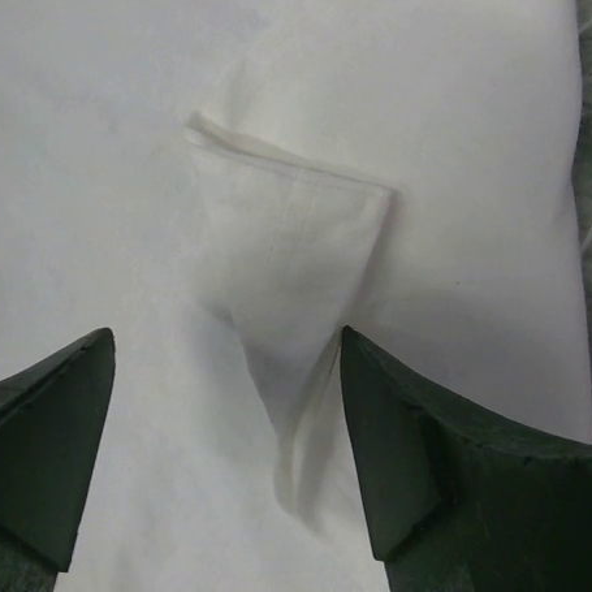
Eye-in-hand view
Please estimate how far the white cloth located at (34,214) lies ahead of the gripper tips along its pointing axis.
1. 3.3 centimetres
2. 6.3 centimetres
2
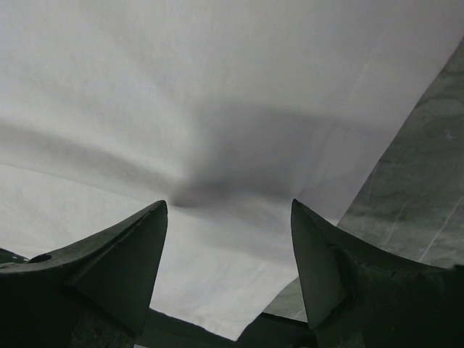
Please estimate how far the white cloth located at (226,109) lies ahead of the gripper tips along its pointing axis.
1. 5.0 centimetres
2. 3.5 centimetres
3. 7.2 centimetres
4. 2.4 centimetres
4
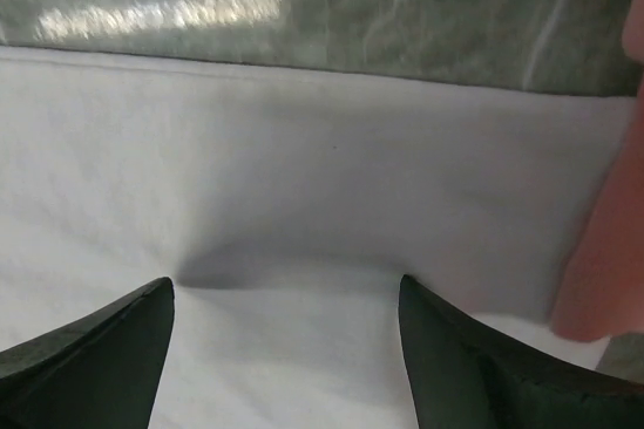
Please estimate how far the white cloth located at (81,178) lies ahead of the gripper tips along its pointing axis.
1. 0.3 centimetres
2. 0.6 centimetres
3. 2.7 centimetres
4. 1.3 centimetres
3
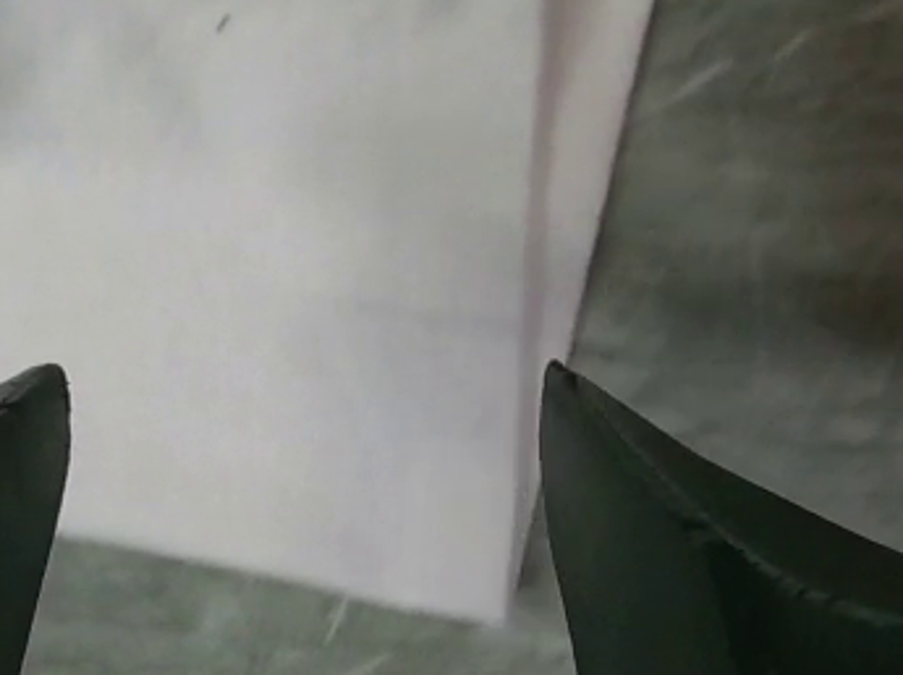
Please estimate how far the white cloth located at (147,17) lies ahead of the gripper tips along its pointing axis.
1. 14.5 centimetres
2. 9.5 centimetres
2
